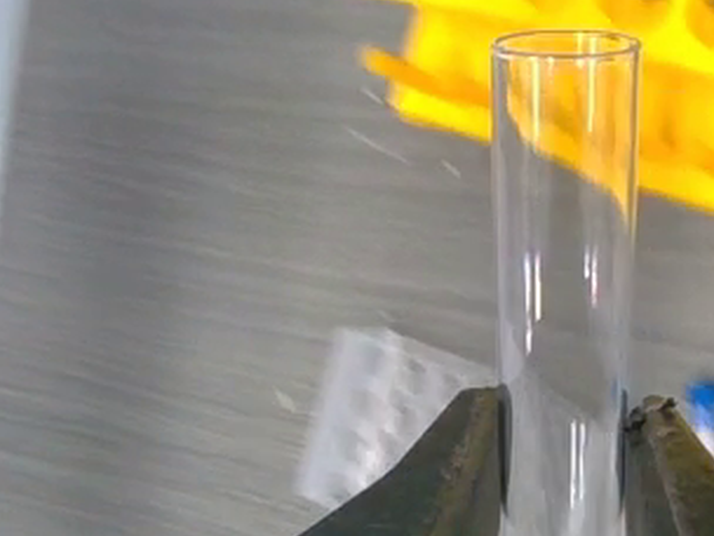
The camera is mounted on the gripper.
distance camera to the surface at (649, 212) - 39.8 centimetres
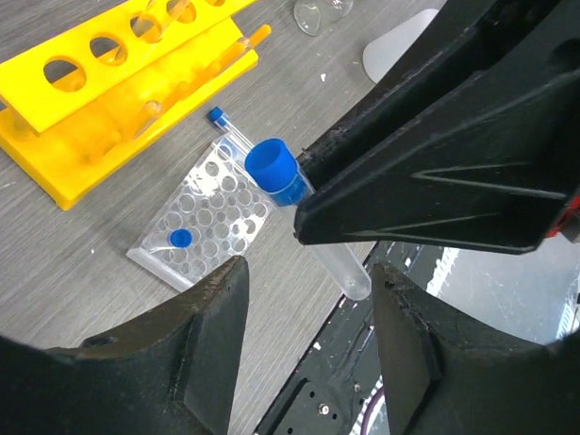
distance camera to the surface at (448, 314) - 9.1 centimetres
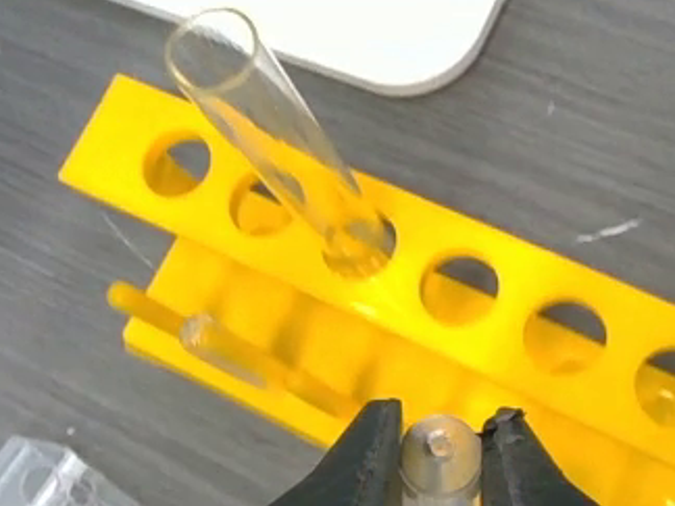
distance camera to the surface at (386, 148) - 36.5 centimetres
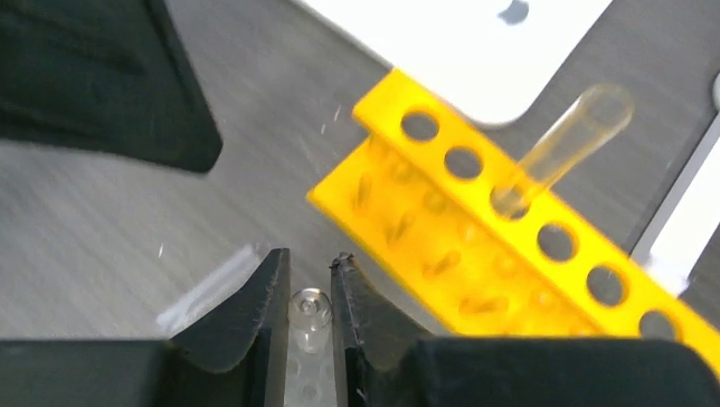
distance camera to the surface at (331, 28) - 39.5 centimetres
